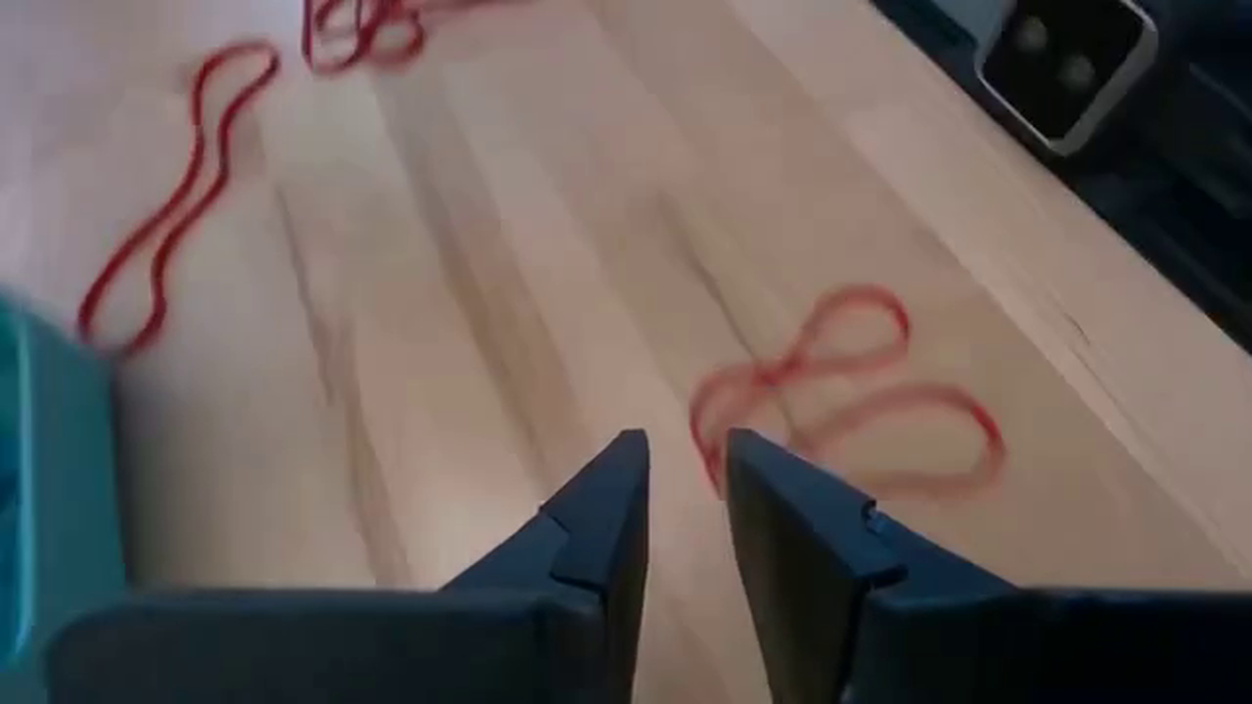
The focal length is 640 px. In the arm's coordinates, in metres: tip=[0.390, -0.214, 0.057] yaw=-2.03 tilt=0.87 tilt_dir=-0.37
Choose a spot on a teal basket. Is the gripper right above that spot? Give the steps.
Teal basket: pixel (63, 573)
Spot straight below the gripper: (697, 546)
Error right in the image: about -0.148 m
Error up in the image: about -0.008 m
Image right, in the arm's axes = (cos(yaw), sin(yaw)) = (cos(-2.03), sin(-2.03)) = (-0.443, -0.896)
Image up, in the arm's axes = (-sin(yaw), cos(yaw)) = (0.896, -0.443)
Move = error right * image right + error up * image up = -0.148 * (-0.443, -0.896) + (-0.008) * (0.896, -0.443) = (0.058, 0.136) m
Target = tip + move = (0.390, -0.214) + (0.058, 0.136) = (0.448, -0.078) m
Length of the move = sqrt(0.058^2 + 0.136^2) = 0.148 m
Lined up (within 0.02 m)? 0.148 >= 0.02, so no
